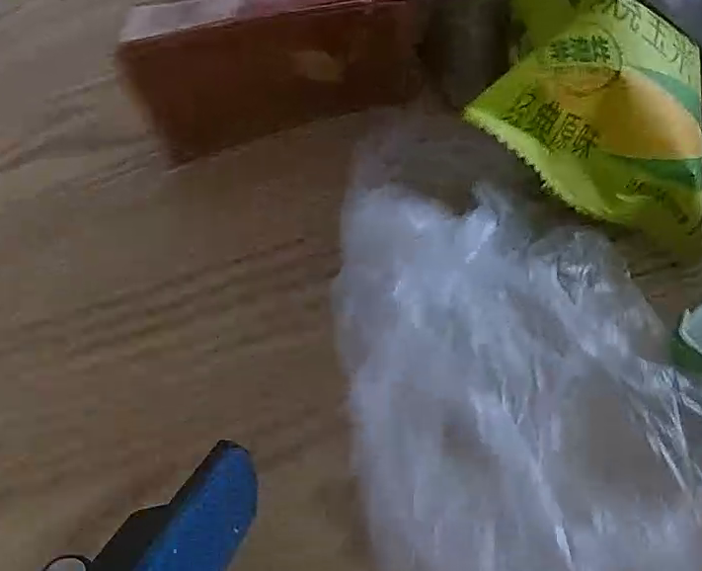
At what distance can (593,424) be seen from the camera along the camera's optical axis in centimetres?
12.6

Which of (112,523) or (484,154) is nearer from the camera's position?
(112,523)

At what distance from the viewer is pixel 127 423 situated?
6.33 inches

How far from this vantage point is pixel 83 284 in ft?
0.627

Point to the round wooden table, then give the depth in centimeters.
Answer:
[1, 325], 18.9 centimeters

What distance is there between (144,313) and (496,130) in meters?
0.116

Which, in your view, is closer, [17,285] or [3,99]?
[17,285]

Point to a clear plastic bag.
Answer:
(534, 444)

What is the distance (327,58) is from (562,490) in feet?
0.451

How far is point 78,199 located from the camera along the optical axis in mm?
215

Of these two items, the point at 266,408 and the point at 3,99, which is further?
the point at 3,99

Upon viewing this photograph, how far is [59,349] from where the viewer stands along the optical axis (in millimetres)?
179

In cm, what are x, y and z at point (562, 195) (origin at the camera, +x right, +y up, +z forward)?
(5.0, 2.2, 13.8)

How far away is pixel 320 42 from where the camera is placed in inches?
6.74

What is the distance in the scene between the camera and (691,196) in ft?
0.456

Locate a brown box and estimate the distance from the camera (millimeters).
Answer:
[268,68], 178 millimeters

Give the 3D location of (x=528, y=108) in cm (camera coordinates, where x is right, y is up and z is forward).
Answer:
(4.0, 4.2, 13.4)

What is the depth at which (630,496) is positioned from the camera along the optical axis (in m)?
0.119

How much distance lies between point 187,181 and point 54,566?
15.2cm

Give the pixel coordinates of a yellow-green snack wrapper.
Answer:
(593, 108)

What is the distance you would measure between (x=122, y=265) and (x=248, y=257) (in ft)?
0.149
